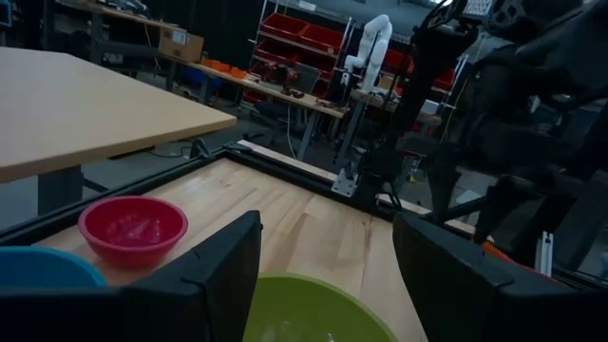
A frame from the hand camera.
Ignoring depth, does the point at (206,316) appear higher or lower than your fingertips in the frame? Lower.
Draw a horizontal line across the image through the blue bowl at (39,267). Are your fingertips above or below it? Above.
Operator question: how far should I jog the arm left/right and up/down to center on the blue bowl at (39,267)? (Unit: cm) Left 25.3 cm, then down 11.9 cm.
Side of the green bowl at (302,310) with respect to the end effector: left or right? Left.
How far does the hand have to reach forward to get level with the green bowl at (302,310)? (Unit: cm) 15.6 cm.
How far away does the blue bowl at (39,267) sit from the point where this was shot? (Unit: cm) 27.6 cm.
